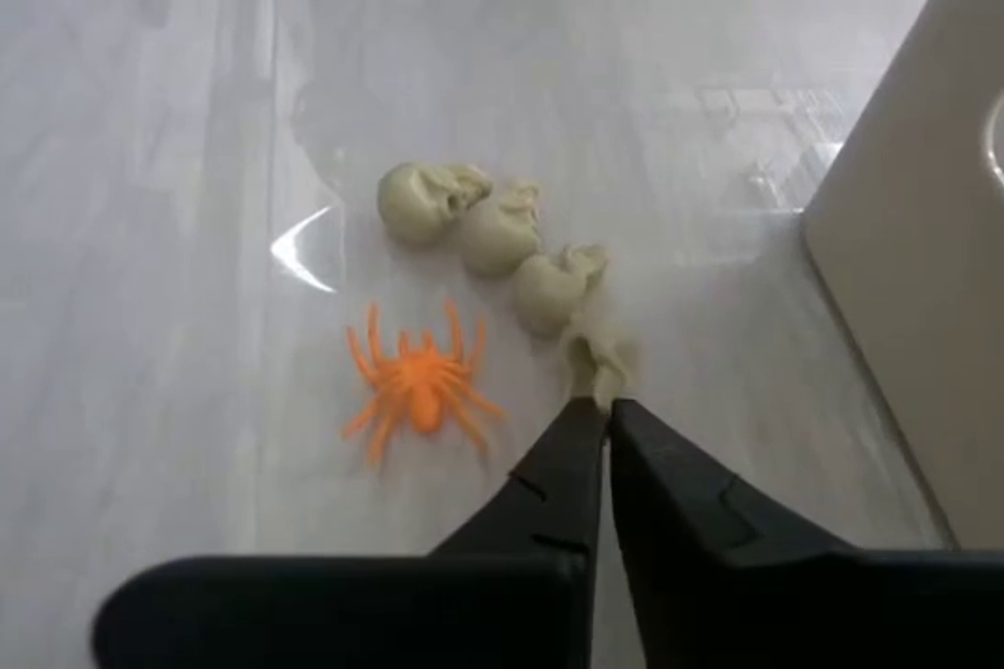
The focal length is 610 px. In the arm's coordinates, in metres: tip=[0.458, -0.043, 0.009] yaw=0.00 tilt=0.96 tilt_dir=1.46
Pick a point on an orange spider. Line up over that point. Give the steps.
Orange spider: at (419, 380)
Where the gripper would land: (608, 451)
Gap right in the picture ≈ -0.037 m
Gap up in the picture ≈ 0.010 m
Picture right, in the arm's axes = (cos(yaw), sin(yaw)) = (cos(0.00), sin(0.00)) = (1.000, 0.000)
Picture up, in the arm's axes = (-sin(yaw), cos(yaw)) = (0.000, 1.000)
Move = gap right * picture right + gap up * picture up = -0.037 * (1.000, 0.000) + 0.010 * (0.000, 1.000) = (-0.037, 0.010) m
Target = tip + move = (0.458, -0.043) + (-0.037, 0.010) = (0.421, -0.033) m
Distance to move = sqrt((-0.037)^2 + 0.010^2) = 0.038 m
Lined up before the move (within 0.02 m)? 0.038 >= 0.02, so no
